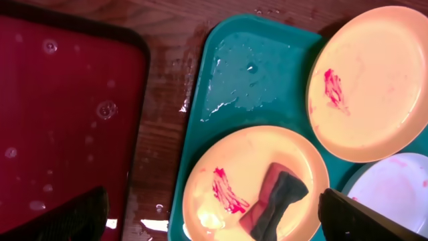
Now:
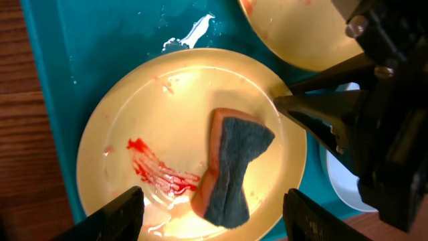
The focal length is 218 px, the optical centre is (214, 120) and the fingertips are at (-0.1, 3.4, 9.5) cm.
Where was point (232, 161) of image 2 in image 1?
[279, 200]
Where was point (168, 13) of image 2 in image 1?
[263, 99]
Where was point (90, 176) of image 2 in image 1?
[188, 183]
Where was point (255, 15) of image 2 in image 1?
[314, 115]
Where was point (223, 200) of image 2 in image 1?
[266, 225]
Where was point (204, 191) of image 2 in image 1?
[254, 215]
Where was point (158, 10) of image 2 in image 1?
[258, 96]
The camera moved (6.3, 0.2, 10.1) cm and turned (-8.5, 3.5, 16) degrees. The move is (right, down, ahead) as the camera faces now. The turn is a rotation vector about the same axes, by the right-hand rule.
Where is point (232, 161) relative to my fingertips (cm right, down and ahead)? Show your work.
In image 1: (279, 200)
Lens distortion: small
Without the rotation = (279, 200) rotated by (8.5, -3.5, -16) degrees = (277, 146)
Shift in x = 277 - 232 = 45 px
Pixels from centre = 277 - 214 = 63 px
Depth = (focal length * move right - pixels from centre * move ahead) / shift = (218 * 6.3 - 63 * 10.1) / 45 = (1373.4 - 636.3) / 45 = 737.1 / 45 = 16.4 cm
Right of the camera = (x - centre x) * depth / focal length = (232 - 214) * 16.4 / 218 = 1.4 cm
Down from the camera = (y - centre y) * depth / focal length = (161 - 120) * 16.4 / 218 = 3.1 cm
From the fingertips = (right, down, depth) - fingertips = (1.4, 3.1, 16.4) - (-0.1, 3.4, 9.5) = (1.5, -0.3, 6.9) cm
Between the fingers? no
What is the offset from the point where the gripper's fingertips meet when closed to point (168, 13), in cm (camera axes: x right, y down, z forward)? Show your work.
In image 1: (263, 99)
Lens distortion: small
Without the rotation = (263, 99) rotated by (8.5, -3.5, -16) degrees = (238, 55)
Shift in x = 238 - 168 = 70 px
Pixels from centre = 238 - 214 = 24 px
Depth = (focal length * move right - pixels from centre * move ahead) / shift = (218 * 6.3 - 24 * 10.1) / 70 = (1373.4 - 242.4) / 70 = 1131 / 70 = 16.2 cm
Right of the camera = (x - centre x) * depth / focal length = (168 - 214) * 16.2 / 218 = -3.4 cm
Down from the camera = (y - centre y) * depth / focal length = (13 - 120) * 16.2 / 218 = -8.0 cm
From the fingertips = (right, down, depth) - fingertips = (-3.4, -8.0, 16.2) - (-0.1, 3.4, 9.5) = (-3.3, -11.4, 6.7) cm
Between the fingers? no
